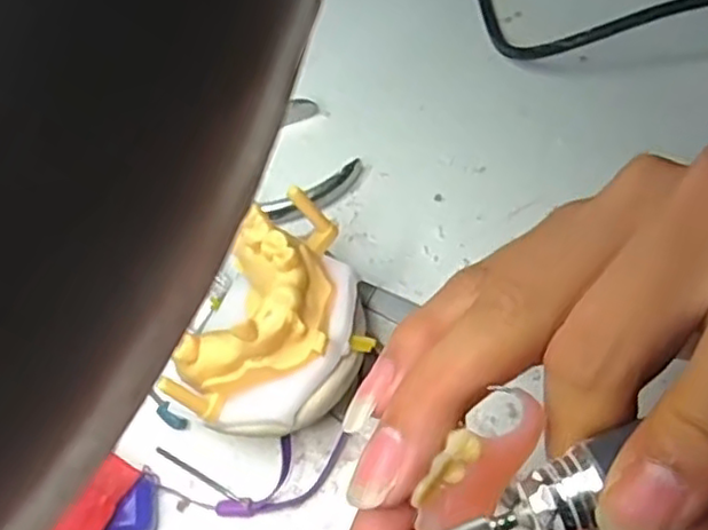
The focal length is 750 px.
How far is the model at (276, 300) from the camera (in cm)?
24.5
